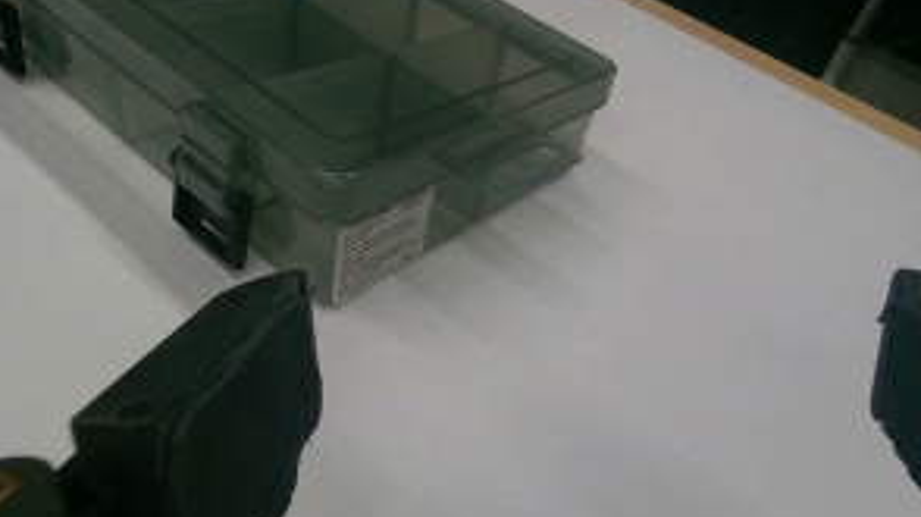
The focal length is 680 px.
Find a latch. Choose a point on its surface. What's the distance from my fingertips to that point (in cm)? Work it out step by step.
Where the fingertips would meet: at (588, 312), depth ≈ 11.2 cm
Latch: at (214, 177), depth ≈ 18.0 cm
Forward = object depth − fingertip depth = 18.0 − 11.2 = 6.8 cm
Right of the fingertips ≈ -9.4 cm
Down from the fingertips ≈ -3.1 cm
Total distance = √(forward² + right² + down²) = √(6.8² + (-9.4)² + (-3.1)²) = 12.0 cm
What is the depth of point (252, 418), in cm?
7.2
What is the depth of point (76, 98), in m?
0.232
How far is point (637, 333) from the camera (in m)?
0.221
